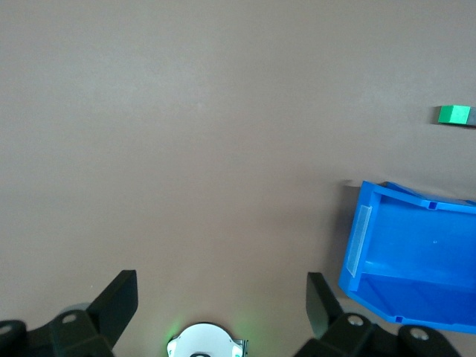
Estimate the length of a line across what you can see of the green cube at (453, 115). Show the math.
Real size ≈ 3.6 cm
Endpoints: (453, 124), (455, 105)
Apparent size = √((455 - 453)² + (124 - 105)²) = 19 px
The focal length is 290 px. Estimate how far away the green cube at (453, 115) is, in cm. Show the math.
Distance from the camera = focal length × real size / apparent size = 290 × 3.6 / 19 = 54.9 cm
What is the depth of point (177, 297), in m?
0.703
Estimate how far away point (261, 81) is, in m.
0.601
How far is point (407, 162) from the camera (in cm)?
62.1
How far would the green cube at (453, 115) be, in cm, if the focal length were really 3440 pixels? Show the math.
Distance from the camera = focal length × real size / apparent size = 3440 × 3.6 / 19 = 651.8 cm
